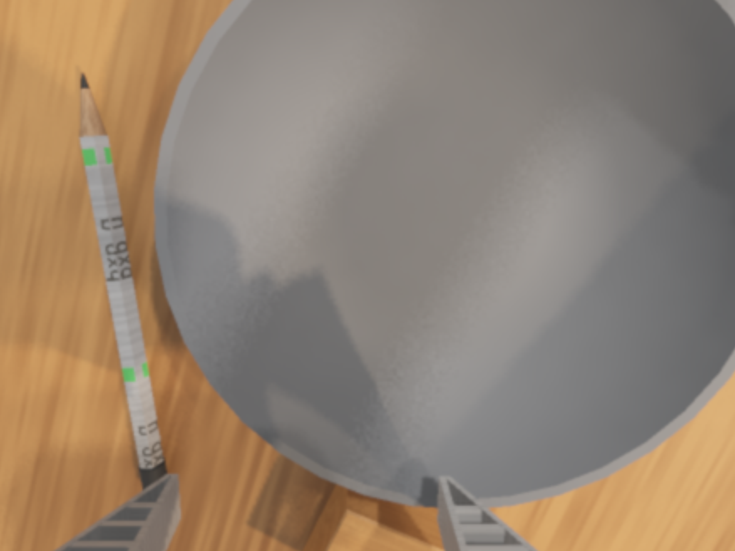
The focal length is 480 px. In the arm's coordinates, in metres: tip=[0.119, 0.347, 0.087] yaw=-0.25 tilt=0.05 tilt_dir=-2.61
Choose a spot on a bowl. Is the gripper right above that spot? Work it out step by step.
Bowl: at (476, 193)
Where the gripper would land: (322, 415)
Gap right in the picture: about 0.045 m
Gap up in the picture: about 0.074 m
Picture right, in the arm's axes = (cos(yaw), sin(yaw)) = (cos(-0.25), sin(-0.25)) = (0.969, -0.247)
Picture up, in the arm's axes = (-sin(yaw), cos(yaw)) = (0.247, 0.969)
Move = gap right * picture right + gap up * picture up = 0.045 * (0.969, -0.247) + 0.074 * (0.247, 0.969) = (0.062, 0.061) m
New position = tip + move = (0.119, 0.347) + (0.062, 0.061) = (0.181, 0.408) m
Length of the move = sqrt(0.062^2 + 0.061^2) = 0.087 m
Lined up (within 0.02 m)? 0.087 >= 0.02, so no
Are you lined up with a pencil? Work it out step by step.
Pencil: at (119, 287)
Where the gripper would land: (322, 415)
Gap right in the picture: about -0.060 m
Gap up in the picture: about 0.046 m
Picture right, in the arm's axes = (cos(yaw), sin(yaw)) = (cos(-0.25), sin(-0.25)) = (0.969, -0.247)
Picture up, in the arm's axes = (-sin(yaw), cos(yaw)) = (0.247, 0.969)
Move = gap right * picture right + gap up * picture up = -0.060 * (0.969, -0.247) + 0.046 * (0.247, 0.969) = (-0.047, 0.059) m
New position = tip + move = (0.119, 0.347) + (-0.047, 0.059) = (0.072, 0.406) m
Length of the move = sqrt((-0.047)^2 + 0.059^2) = 0.075 m
Lined up (within 0.02 m)? 0.075 >= 0.02, so no
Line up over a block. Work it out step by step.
Block: at (374, 548)
Where the gripper would land: (322, 415)
Gap right in the picture: about 0.017 m
Gap up in the picture: about -0.028 m
Picture right, in the arm's axes = (cos(yaw), sin(yaw)) = (cos(-0.25), sin(-0.25)) = (0.969, -0.247)
Picture up, in the arm's axes = (-sin(yaw), cos(yaw)) = (0.247, 0.969)
Move = gap right * picture right + gap up * picture up = 0.017 * (0.969, -0.247) + (-0.028) * (0.247, 0.969) = (0.010, -0.031) m
New position = tip + move = (0.119, 0.347) + (0.010, -0.031) = (0.129, 0.316) m
Length of the move = sqrt(0.010^2 + (-0.031)^2) = 0.033 m
Lined up before the move (within 0.02 m)? 0.033 >= 0.02, so no
